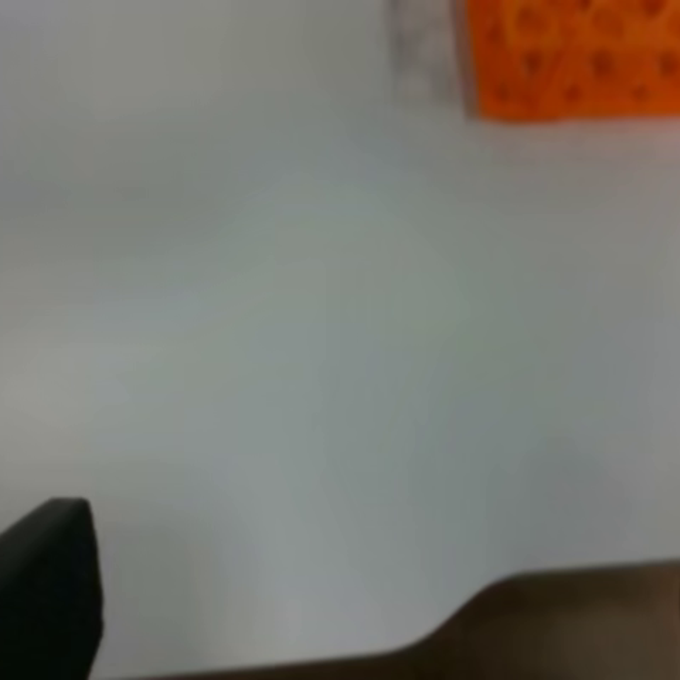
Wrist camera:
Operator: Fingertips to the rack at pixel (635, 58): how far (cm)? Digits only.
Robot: 35.2
